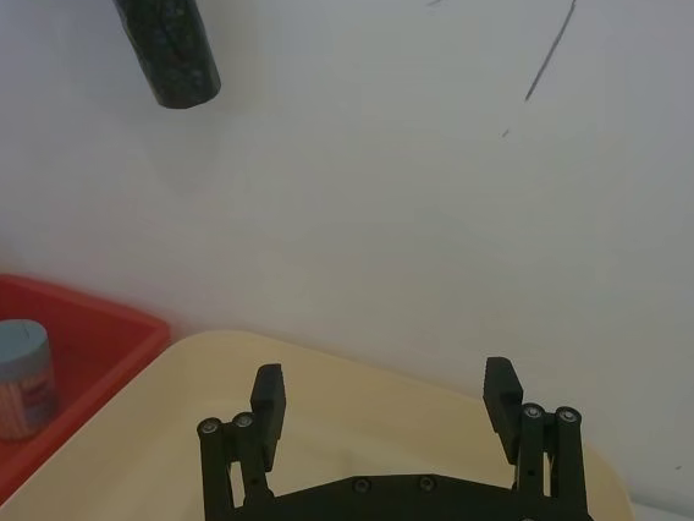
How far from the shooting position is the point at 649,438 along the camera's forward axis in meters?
0.360

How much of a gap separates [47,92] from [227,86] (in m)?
0.163

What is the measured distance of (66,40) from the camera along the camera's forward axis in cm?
36.6

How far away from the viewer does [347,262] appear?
14.59 inches

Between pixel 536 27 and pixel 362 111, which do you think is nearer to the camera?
pixel 536 27

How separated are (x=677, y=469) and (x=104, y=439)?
16.65 inches

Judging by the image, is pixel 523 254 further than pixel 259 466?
Yes

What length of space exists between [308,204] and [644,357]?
269 mm

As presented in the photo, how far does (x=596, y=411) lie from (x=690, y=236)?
0.149 m

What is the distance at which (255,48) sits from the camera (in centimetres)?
32.5

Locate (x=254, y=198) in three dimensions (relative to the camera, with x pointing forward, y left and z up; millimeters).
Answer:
(372, 70, 47)

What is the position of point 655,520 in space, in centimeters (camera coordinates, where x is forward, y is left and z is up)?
(37.0, -24.9, -21.0)

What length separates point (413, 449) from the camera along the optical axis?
383 mm

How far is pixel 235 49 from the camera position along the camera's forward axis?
330 mm

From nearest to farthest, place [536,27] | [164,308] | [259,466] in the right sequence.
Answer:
[259,466] → [536,27] → [164,308]

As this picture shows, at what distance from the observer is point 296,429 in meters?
0.396

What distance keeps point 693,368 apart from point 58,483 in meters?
0.415

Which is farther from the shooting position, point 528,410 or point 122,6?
point 122,6

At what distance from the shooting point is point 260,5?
1.027 feet

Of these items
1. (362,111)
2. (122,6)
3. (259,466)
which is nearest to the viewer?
(259,466)

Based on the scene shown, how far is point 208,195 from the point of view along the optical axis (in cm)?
38.3

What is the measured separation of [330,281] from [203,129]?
14.9 centimetres

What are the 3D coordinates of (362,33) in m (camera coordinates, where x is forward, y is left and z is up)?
(0.304, -0.010, 0.143)
